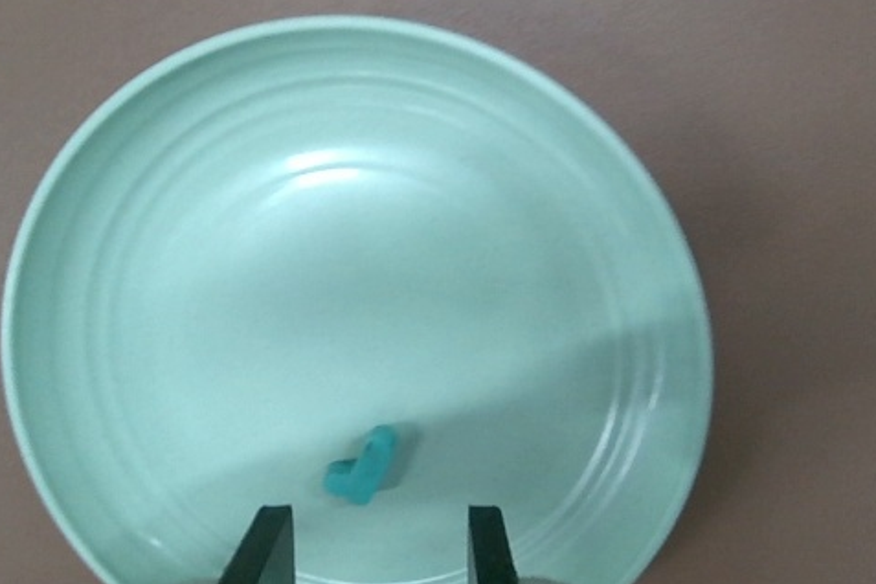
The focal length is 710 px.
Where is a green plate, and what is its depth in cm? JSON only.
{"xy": [346, 250], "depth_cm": 20.9}
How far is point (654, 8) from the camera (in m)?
0.20
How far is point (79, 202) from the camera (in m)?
0.20
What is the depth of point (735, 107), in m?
0.20
